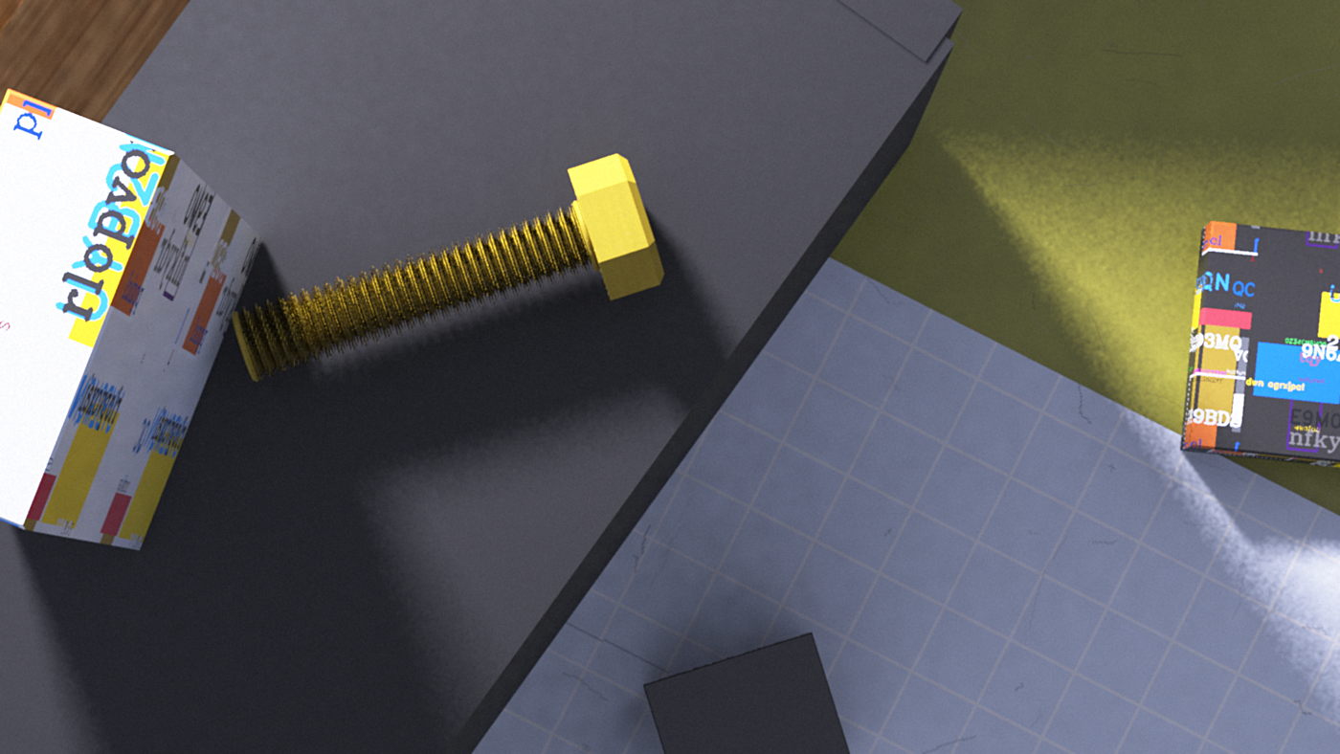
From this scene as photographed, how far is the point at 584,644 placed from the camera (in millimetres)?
1398

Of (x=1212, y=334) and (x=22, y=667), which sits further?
(x=1212, y=334)

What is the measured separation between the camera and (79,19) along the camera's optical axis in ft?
4.20

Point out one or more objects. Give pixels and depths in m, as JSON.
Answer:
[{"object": "bolt", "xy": [467, 275], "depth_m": 1.145}]

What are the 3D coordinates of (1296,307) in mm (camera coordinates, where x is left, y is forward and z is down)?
(-195, 1375, -22)

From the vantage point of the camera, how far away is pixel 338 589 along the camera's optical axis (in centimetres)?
116.2

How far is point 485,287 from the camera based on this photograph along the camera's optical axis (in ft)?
3.75

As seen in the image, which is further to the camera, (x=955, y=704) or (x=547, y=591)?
(x=955, y=704)

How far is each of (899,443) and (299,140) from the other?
0.30 metres

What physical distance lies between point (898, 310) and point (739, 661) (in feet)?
0.44

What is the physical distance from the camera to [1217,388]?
4.507 ft

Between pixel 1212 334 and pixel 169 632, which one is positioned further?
pixel 1212 334

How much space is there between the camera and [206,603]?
1.16 metres

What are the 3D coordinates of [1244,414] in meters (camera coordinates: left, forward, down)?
(-0.179, 1.373, 0.012)

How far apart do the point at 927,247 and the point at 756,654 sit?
151mm

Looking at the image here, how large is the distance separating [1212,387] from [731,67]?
26.8 cm

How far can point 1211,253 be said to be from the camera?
4.516 feet

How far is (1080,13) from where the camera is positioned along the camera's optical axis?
1.41m
